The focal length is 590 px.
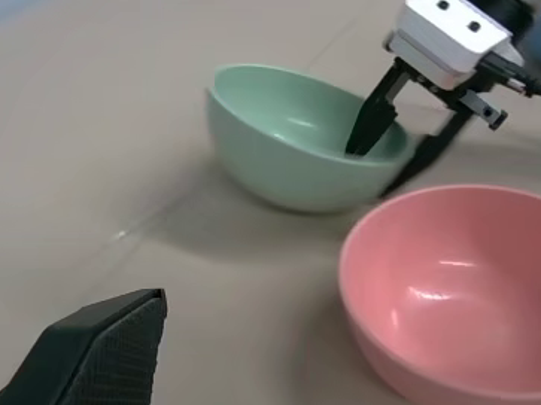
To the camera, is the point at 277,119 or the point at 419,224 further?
the point at 277,119

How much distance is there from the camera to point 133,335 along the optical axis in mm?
86

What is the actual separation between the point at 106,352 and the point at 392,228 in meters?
0.24

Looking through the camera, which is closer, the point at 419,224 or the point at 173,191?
the point at 419,224

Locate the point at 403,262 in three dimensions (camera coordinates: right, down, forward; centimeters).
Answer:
(7.2, 3.3, 31.3)

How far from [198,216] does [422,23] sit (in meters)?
0.18

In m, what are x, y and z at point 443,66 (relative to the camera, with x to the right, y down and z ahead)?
(0.094, -0.074, 0.320)

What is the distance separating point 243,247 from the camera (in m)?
0.36

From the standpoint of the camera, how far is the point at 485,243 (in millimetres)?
307

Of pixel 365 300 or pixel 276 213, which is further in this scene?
pixel 276 213

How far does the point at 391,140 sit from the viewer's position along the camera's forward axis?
376mm

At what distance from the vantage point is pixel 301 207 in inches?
14.29

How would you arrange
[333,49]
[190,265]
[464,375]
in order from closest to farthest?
[464,375] → [190,265] → [333,49]

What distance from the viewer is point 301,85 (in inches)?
16.51

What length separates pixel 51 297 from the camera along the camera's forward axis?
1.126 feet

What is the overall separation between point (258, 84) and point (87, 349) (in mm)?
363

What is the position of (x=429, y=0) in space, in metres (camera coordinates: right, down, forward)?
(0.086, -0.109, 0.322)

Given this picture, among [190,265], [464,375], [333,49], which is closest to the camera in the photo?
[464,375]

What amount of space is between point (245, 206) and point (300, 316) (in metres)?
0.11

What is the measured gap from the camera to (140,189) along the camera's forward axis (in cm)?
42.0

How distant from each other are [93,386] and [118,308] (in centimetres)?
1.6

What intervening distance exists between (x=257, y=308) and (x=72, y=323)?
241 mm

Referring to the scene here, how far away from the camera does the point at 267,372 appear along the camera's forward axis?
0.28 meters
